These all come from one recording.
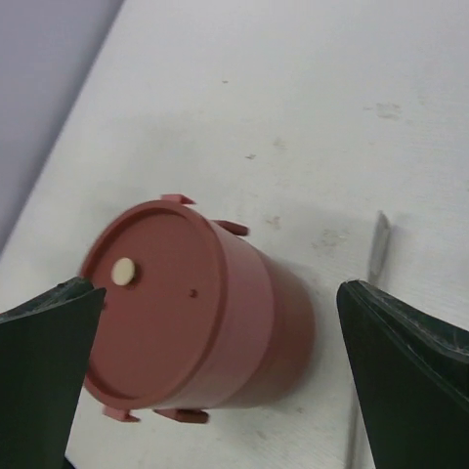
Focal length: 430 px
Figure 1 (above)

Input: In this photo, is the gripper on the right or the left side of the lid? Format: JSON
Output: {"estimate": "right"}
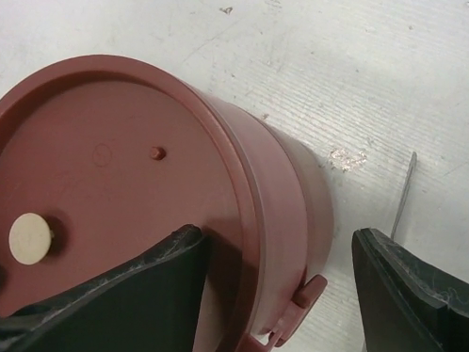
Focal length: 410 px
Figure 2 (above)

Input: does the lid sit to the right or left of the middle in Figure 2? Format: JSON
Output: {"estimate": "left"}
